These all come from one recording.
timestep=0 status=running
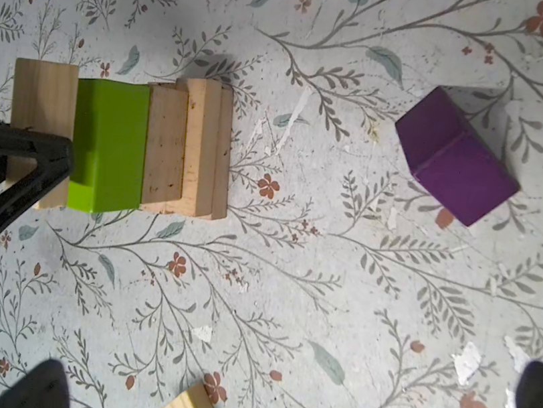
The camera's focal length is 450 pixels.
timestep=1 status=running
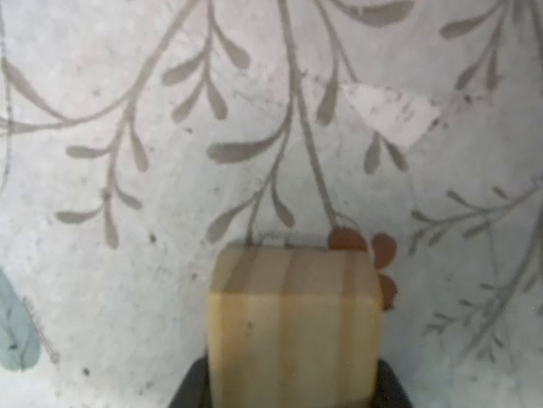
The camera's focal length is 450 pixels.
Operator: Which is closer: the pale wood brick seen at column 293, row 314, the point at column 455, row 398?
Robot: pale wood brick seen at column 293, row 314
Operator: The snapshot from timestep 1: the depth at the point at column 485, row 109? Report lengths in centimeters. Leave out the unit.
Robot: 7.6
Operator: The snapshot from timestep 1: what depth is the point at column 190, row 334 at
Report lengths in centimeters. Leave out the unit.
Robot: 10.0
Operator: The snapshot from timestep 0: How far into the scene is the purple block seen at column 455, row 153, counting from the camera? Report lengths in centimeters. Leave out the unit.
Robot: 18.4
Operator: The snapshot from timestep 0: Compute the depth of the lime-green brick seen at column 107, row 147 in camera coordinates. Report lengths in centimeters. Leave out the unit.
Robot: 22.1
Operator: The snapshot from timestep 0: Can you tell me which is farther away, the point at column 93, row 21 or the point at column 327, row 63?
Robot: point at column 93, row 21
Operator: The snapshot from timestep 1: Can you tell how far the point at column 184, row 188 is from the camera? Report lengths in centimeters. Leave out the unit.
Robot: 8.6
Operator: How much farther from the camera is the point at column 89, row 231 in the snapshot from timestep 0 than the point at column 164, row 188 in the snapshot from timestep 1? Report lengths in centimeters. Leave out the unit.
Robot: 27.7
